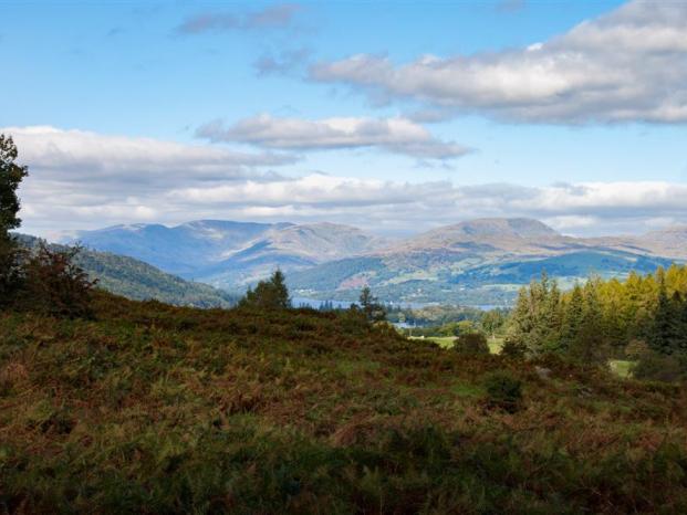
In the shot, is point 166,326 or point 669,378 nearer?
point 166,326

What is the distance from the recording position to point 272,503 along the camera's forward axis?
591 cm

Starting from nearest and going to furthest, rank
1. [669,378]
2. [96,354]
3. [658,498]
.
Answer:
[658,498] → [96,354] → [669,378]

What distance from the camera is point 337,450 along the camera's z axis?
24.7 ft

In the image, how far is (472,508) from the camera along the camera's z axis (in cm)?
588

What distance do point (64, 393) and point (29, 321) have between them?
6089mm

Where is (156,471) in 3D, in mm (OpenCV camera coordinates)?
(-1959, 2245, 6671)

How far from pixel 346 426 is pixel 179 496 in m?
3.49

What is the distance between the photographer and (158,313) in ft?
79.7

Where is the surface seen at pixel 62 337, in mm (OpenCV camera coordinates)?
(-7143, 2041, 16208)

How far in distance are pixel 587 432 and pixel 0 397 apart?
10027mm

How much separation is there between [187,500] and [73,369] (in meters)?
8.33

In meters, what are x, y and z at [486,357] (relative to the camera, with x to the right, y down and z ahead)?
(5.29, 3.71, 23.42)

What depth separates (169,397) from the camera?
12743mm

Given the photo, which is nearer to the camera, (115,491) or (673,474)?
(115,491)

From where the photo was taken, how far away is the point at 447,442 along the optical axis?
814 cm

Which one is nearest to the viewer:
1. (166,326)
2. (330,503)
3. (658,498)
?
(330,503)

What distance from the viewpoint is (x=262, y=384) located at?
1479 cm

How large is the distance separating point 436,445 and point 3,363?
962 centimetres

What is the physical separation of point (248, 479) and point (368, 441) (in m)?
2.32

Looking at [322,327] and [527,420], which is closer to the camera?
[527,420]

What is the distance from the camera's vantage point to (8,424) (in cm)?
936

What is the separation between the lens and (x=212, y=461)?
280 inches
